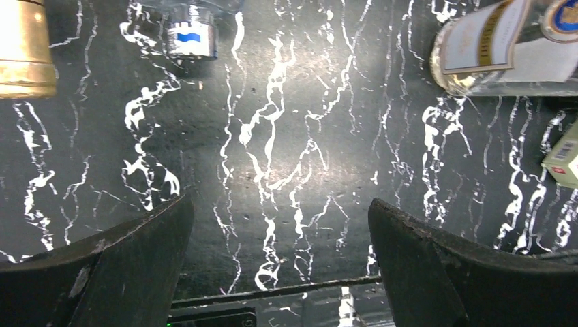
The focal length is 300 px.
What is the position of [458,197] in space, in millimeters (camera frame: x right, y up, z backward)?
(228, -40, -381)

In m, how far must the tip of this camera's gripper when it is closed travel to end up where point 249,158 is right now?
0.165

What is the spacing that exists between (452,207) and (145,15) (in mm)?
412

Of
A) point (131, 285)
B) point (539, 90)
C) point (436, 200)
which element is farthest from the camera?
point (436, 200)

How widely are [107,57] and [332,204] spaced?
0.270 metres

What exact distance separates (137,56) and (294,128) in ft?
0.537

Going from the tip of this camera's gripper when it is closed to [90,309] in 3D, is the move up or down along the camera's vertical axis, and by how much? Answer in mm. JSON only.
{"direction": "down", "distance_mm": 17}

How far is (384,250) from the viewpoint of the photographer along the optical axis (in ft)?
0.408

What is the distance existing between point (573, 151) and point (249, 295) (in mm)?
447

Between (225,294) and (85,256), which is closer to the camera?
(85,256)

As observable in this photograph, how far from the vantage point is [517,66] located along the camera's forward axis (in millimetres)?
237

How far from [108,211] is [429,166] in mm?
362

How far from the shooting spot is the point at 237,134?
0.301 meters

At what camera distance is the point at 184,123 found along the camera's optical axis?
0.287m

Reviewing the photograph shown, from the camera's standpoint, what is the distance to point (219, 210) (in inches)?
12.36

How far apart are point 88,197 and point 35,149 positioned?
61 millimetres

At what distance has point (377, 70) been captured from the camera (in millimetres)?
320

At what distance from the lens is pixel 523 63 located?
23.3 cm

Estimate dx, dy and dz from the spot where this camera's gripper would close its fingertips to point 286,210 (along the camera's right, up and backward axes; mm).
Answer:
(6, -31, -182)

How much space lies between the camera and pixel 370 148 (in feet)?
1.108

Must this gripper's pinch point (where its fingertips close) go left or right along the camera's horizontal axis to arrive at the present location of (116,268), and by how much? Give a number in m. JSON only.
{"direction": "left", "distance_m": 0.044}

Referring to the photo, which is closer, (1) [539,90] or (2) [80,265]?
(2) [80,265]

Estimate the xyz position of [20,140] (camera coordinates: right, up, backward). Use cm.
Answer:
(-23.5, 2.3, -25.9)

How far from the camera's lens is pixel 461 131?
361 mm

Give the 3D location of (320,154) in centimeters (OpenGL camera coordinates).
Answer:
(4.0, 1.3, -32.6)

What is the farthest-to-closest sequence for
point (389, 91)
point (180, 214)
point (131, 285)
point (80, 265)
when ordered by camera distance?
point (389, 91), point (180, 214), point (131, 285), point (80, 265)
